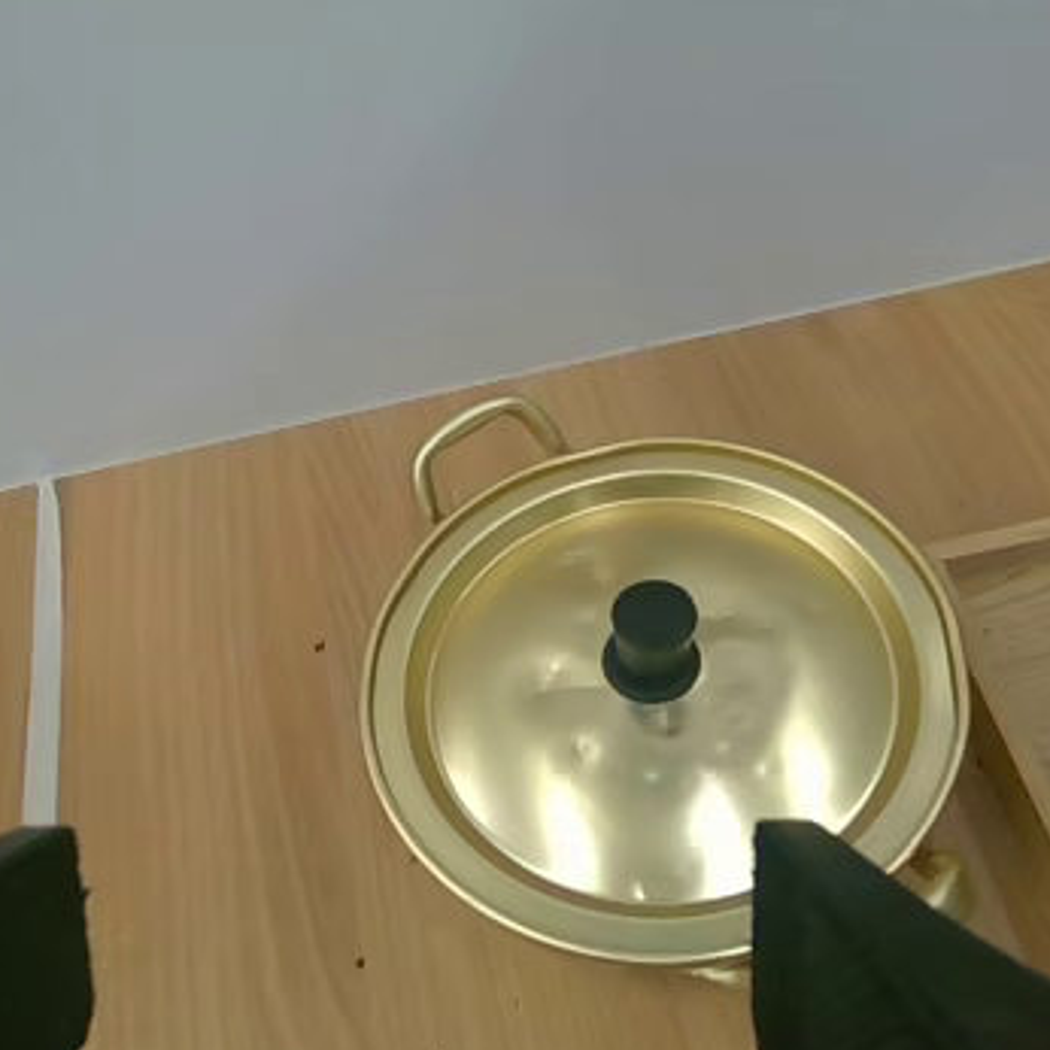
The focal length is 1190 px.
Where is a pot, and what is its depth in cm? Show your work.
Location: (663, 687)
Opposite edges: (371, 637), (956, 762)
Size in pixels = sqrt((956 - 371)**2 + (762 - 637)**2) = 598 px
True size ~ 16.9 cm
Distance = focal length * true size / size in pixels = 1190 * 16.9 / 598 = 33.6 cm
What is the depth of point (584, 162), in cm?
43.8
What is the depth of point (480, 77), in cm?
40.2
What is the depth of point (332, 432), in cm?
50.8
